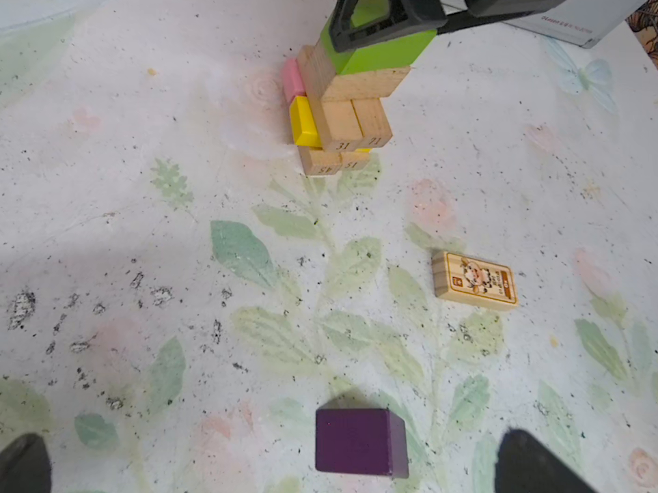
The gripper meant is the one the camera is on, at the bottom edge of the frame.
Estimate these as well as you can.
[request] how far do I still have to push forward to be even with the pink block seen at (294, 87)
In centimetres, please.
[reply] Roughly 26.3 cm
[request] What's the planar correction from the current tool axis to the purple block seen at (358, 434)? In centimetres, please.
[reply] Right by 4.6 cm; down by 12.9 cm
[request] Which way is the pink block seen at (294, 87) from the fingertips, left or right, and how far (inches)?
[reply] Right by 0.7 in
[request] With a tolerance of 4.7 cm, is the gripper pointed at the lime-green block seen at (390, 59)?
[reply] No
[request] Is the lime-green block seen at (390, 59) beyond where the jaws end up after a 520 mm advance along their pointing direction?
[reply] No
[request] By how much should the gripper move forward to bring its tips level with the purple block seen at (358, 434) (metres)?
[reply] Roughly 0.106 m
